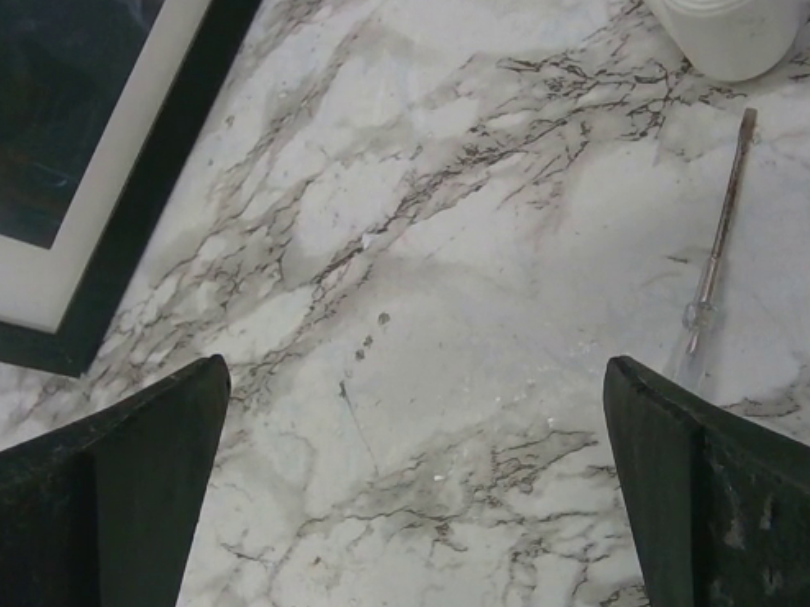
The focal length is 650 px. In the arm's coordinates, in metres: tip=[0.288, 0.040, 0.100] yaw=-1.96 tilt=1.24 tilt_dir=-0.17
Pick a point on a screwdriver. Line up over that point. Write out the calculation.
Screwdriver: at (689, 358)
Where the gripper would land: (564, 409)
Offset right in the image ≈ 0.043 m
Offset up in the image ≈ 0.012 m
Image right, in the arm's axes = (cos(yaw), sin(yaw)) = (cos(-1.96), sin(-1.96)) = (-0.379, -0.925)
Image up, in the arm's axes = (-sin(yaw), cos(yaw)) = (0.925, -0.379)
Move = offset right × image right + offset up × image up = 0.043 × (-0.379, -0.925) + 0.012 × (0.925, -0.379) = (-0.005, -0.044) m
New position = tip + move = (0.288, 0.040) + (-0.005, -0.044) = (0.283, -0.004) m
Length of the move = √((-0.005)² + (-0.044)²) = 0.044 m
Lined up to begin with (within 0.02 m)? 0.044 ≥ 0.02, so no
